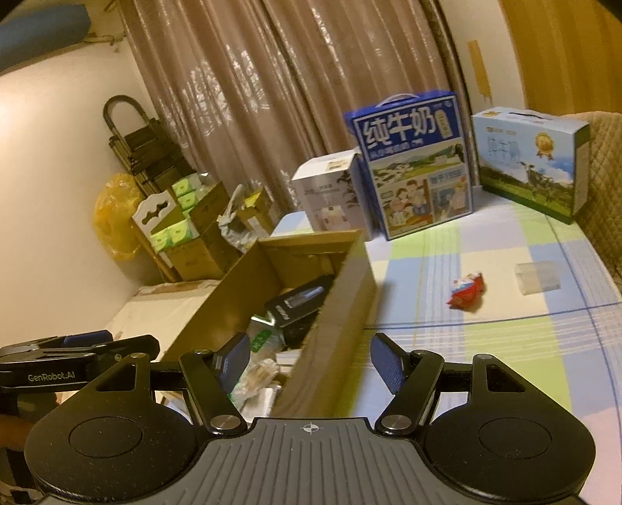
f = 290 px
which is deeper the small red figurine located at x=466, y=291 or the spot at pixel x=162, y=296 Of the small red figurine located at x=466, y=291 and the spot at pixel x=162, y=296, the one with the larger depth is the spot at pixel x=162, y=296.
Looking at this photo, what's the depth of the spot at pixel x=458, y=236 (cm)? The range from the camera to the spot at pixel x=458, y=236 is 55.2cm.
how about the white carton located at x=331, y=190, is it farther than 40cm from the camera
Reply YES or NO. YES
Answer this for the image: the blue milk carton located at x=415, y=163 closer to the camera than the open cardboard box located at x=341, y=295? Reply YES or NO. NO
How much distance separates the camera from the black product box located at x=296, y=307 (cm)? The estimated depth of the black product box located at x=296, y=307 from the camera is 47.2cm.
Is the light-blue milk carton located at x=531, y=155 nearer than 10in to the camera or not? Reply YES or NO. NO
